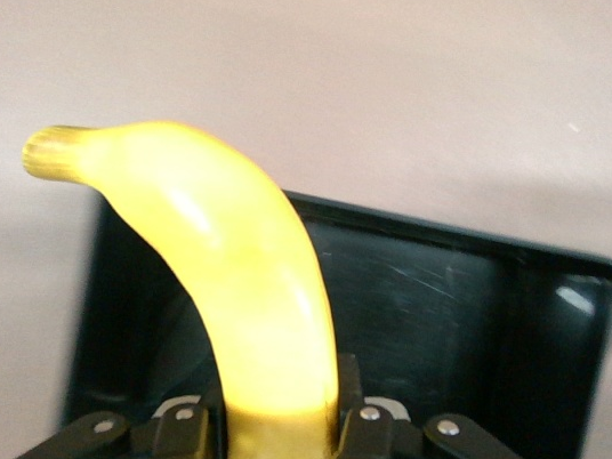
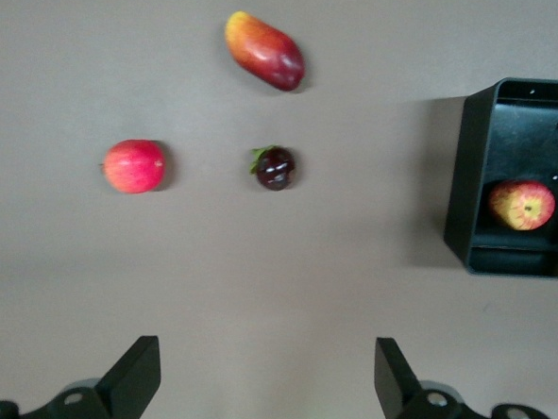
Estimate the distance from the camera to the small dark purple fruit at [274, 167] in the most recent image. 0.497 m
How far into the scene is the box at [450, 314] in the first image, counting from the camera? 0.365 m
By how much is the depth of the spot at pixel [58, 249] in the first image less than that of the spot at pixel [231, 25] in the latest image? 0.119 m
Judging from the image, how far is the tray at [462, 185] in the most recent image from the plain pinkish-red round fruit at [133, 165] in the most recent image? 0.449 m
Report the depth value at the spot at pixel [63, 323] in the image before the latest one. 0.357 m
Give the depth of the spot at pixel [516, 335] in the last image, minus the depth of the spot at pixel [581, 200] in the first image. 0.223 m
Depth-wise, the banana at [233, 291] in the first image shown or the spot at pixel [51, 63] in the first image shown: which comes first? the banana at [233, 291] in the first image shown
